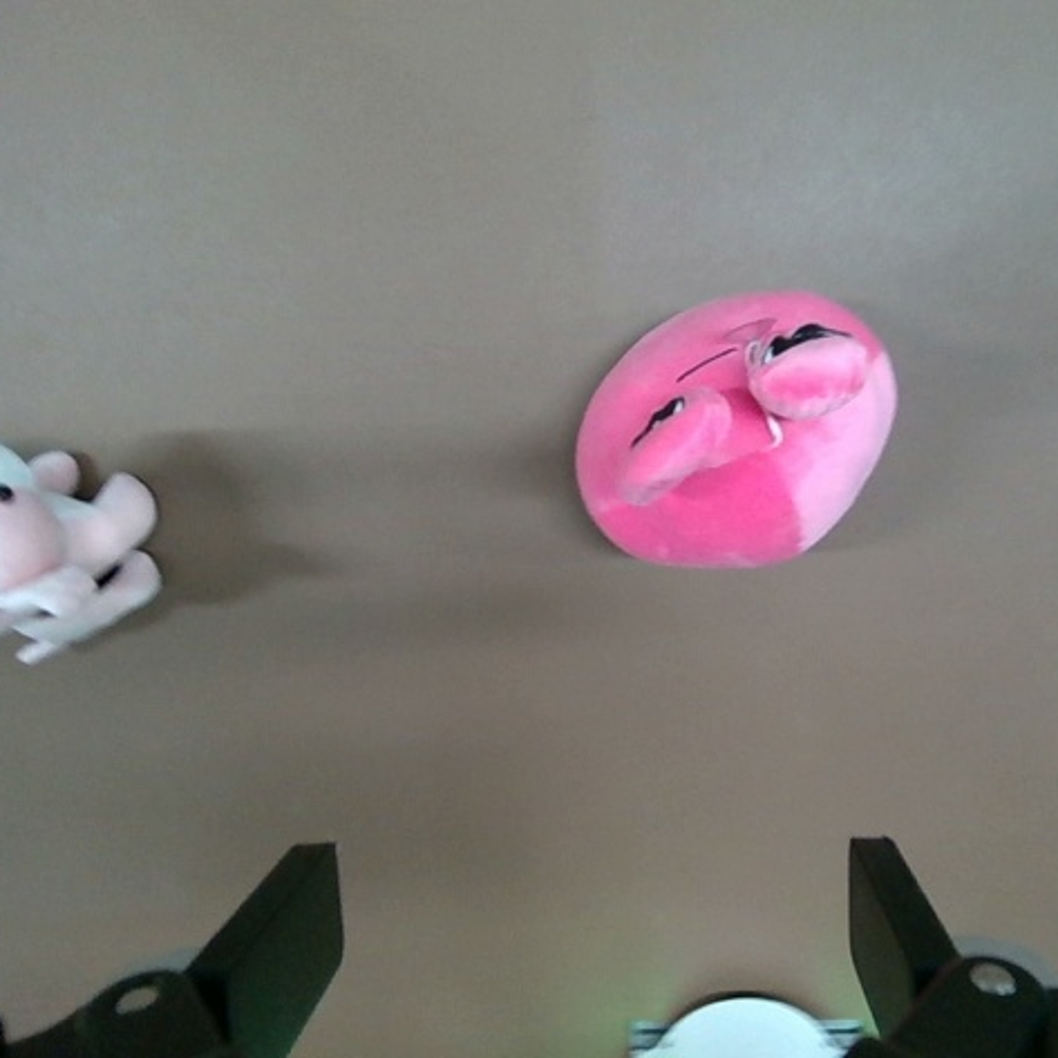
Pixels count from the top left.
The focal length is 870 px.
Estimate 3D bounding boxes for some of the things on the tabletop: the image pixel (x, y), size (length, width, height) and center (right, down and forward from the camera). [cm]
- pink plush toy: [739, 430]; [17.2, 13.7, 19.9]; [11.0, -5.3, 45.9] cm

